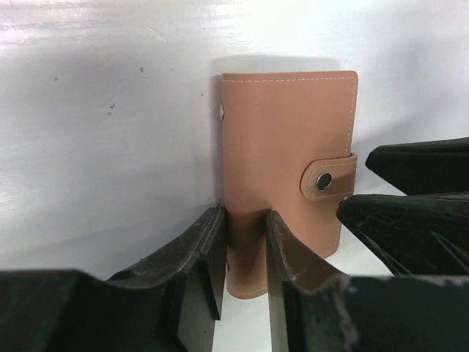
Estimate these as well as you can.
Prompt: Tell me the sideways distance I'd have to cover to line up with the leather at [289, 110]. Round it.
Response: About 2 centimeters right, I think.

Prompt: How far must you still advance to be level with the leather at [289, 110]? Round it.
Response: Estimated 3 centimeters.

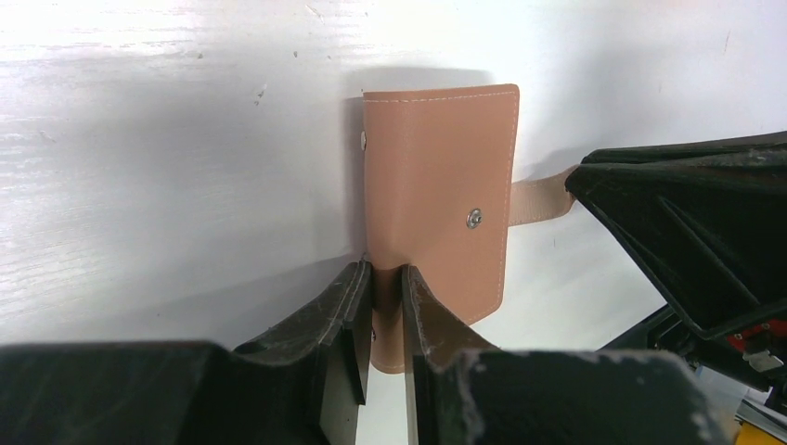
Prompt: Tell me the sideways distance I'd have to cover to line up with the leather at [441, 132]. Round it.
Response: About 2 centimeters right, I think.

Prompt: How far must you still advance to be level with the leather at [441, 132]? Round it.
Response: Estimated 3 centimeters.

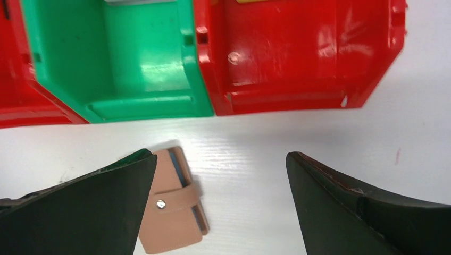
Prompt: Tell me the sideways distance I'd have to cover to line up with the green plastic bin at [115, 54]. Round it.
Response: About 11 centimeters left, I think.

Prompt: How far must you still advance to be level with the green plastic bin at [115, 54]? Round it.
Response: Estimated 12 centimeters.

